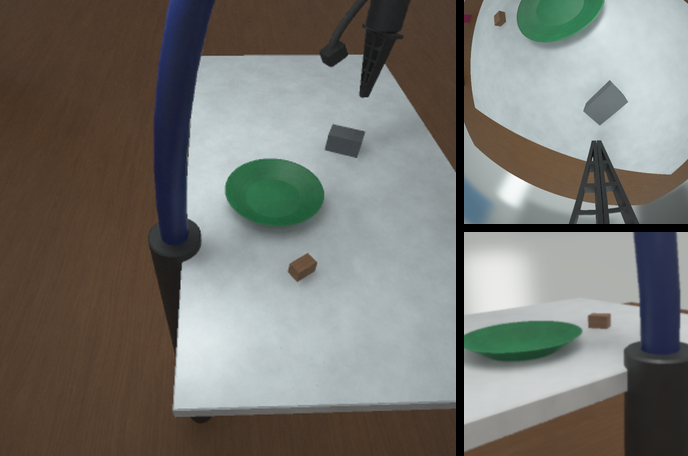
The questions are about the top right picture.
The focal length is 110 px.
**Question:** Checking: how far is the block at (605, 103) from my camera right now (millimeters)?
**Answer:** Around 177 millimeters

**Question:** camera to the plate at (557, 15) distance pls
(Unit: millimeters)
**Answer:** Around 150 millimeters

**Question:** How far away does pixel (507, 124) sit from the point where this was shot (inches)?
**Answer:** Around 12.9 inches

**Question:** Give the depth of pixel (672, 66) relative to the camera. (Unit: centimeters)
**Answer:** Around 14.2 centimeters

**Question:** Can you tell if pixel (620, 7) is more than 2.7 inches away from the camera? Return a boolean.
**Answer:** True

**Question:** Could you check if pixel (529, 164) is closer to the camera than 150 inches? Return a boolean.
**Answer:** True

